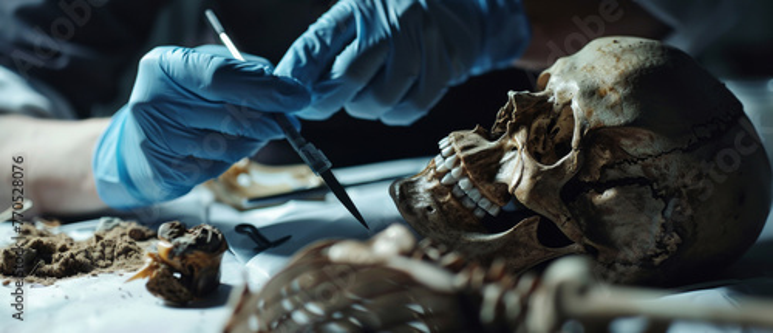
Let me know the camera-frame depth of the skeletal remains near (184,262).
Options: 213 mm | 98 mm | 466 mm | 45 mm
466 mm

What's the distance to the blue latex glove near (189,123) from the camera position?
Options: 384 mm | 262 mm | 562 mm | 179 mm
562 mm

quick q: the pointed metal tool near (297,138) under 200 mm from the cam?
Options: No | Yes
No

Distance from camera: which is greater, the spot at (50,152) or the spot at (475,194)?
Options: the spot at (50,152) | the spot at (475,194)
the spot at (50,152)

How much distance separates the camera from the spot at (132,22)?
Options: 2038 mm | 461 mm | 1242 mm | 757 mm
757 mm

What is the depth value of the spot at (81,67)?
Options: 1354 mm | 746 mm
746 mm

